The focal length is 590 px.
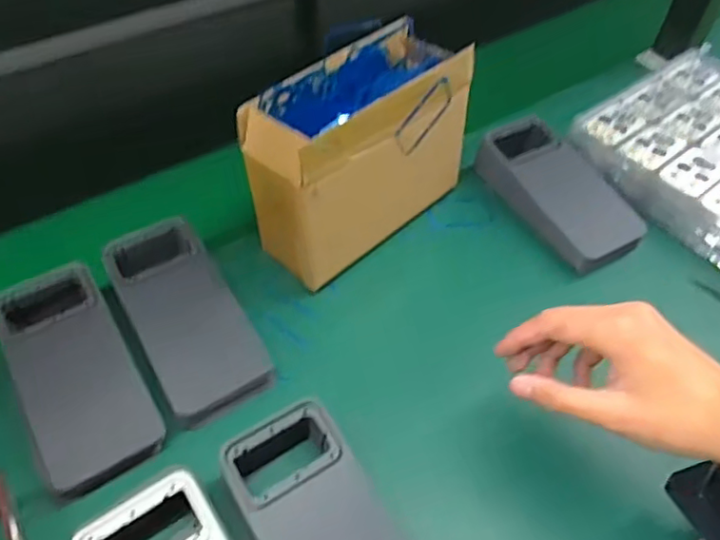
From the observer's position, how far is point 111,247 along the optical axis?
1.519ft

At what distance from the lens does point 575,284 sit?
531mm

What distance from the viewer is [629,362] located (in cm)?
33.4

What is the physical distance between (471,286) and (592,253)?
105mm

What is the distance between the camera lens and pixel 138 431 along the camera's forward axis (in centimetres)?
39.9

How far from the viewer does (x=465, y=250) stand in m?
0.551

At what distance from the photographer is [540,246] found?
551 mm

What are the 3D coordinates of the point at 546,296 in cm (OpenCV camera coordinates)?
(16.4, 2.3, 53.2)

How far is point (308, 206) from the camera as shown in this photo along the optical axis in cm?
42.7

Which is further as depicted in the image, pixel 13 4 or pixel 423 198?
pixel 13 4

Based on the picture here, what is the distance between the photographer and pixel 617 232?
530mm

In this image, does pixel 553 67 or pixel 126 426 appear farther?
pixel 553 67

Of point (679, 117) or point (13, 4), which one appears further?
point (13, 4)

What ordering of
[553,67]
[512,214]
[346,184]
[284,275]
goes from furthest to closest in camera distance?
[553,67] > [512,214] > [284,275] > [346,184]

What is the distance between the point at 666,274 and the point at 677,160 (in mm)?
113

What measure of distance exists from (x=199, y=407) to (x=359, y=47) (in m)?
0.308

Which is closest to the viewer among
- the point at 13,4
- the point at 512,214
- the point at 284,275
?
the point at 284,275

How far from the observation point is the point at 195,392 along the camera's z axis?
420mm

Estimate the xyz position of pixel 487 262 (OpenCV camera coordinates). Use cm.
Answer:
(11.6, -0.7, 54.6)

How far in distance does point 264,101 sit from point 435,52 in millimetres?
151

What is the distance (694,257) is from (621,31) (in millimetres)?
385

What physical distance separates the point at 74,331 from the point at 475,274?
0.337 metres

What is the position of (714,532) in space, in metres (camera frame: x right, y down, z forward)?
(0.208, 0.154, 0.365)
